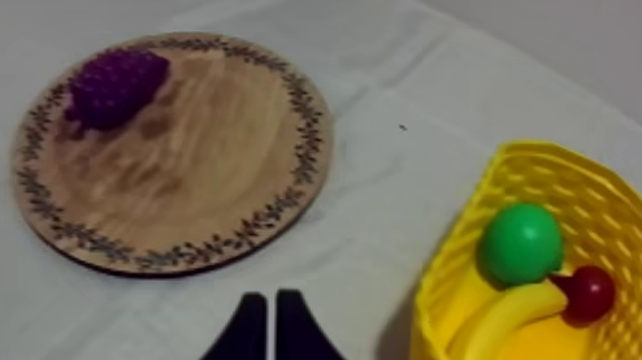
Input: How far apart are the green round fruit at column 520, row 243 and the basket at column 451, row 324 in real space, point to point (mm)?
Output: About 80 millimetres
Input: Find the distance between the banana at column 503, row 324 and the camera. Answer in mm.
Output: About 340 millimetres
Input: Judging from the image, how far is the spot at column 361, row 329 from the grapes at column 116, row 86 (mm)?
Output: About 304 millimetres
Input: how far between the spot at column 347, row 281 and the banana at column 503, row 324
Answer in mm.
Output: About 124 millimetres
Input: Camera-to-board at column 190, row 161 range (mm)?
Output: About 437 millimetres
